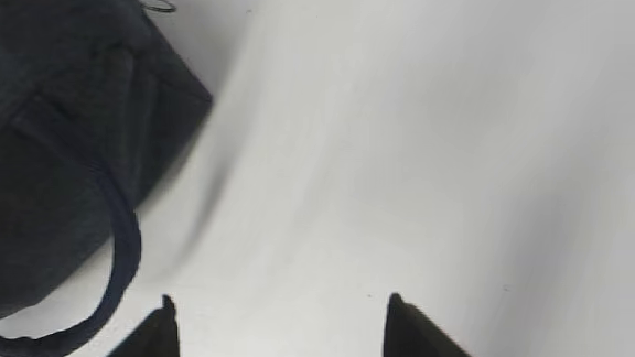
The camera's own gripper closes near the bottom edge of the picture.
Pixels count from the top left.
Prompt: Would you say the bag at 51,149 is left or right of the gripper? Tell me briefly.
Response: Left for the bag at 51,149.

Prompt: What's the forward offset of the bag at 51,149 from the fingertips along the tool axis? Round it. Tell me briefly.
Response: About 5 inches, forward only.

